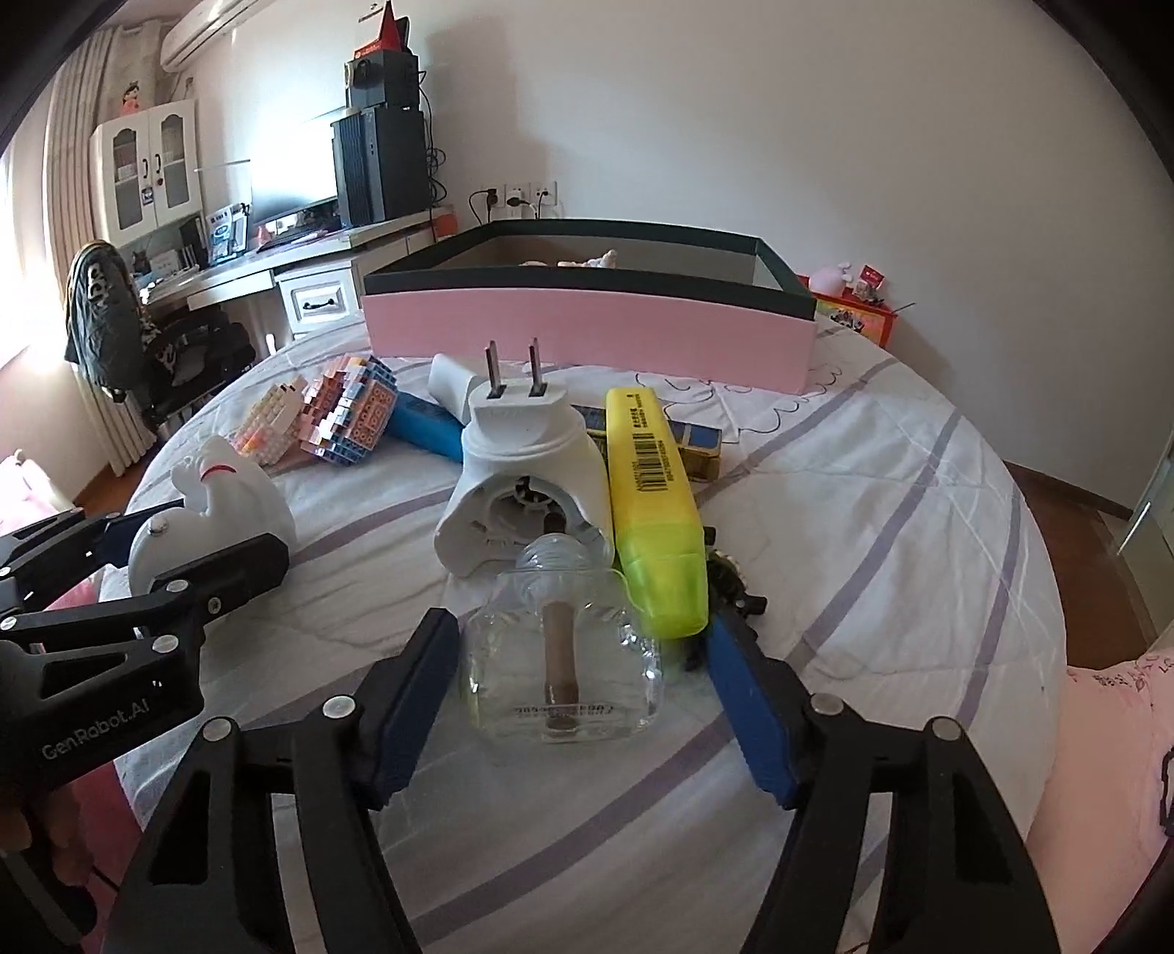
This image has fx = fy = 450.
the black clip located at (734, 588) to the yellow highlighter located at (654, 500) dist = 35 millimeters
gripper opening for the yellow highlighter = 26 millimeters
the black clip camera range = 123 millimeters
